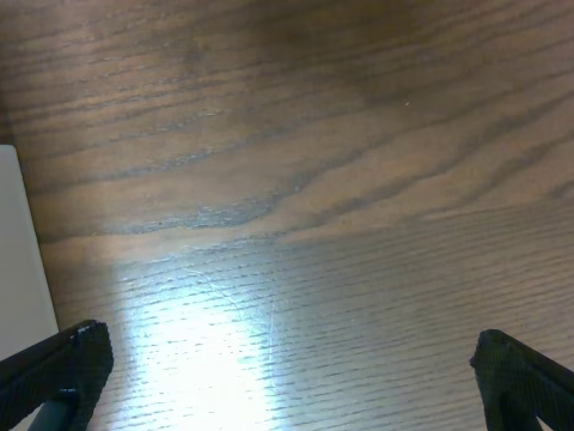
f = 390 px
Q: How far is the spot at pixel (20, 259) from me, looking through this camera?
A: It's about 7.4 inches away.
Q: Estimate the camera's range to the spot at pixel (293, 284).
A: It's 8.3 inches away.
Q: is the camera less than 3.5 inches away from the spot at pixel (559, 325)
Write 1 for yes and 0 for no.
A: 0
Q: I need the actual distance from the spot at pixel (20, 259) to the spot at pixel (378, 85), not the on-screen one.
A: 7.7 inches or so.
